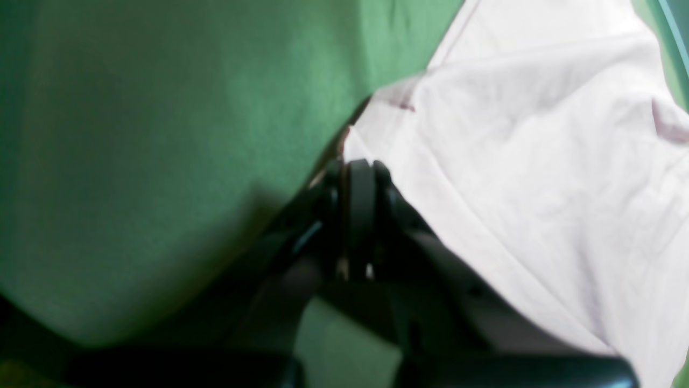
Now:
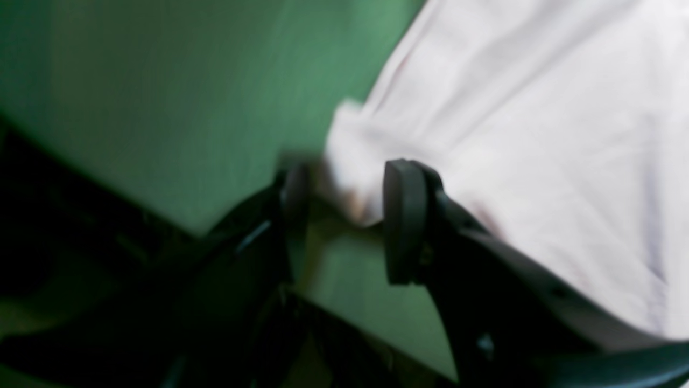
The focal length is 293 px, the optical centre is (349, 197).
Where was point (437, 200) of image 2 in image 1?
on the gripper
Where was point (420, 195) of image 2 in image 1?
moved
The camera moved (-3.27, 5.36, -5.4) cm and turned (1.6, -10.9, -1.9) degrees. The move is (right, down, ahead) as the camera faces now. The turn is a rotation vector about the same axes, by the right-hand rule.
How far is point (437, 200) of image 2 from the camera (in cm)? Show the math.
Match in image 1: it moves with the camera, so can't triangulate
Depth by eye ≈ 8.7 cm
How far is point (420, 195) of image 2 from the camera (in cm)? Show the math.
Match in image 1: it moved, so can't triangulate
Depth by eye ≈ 8.8 cm
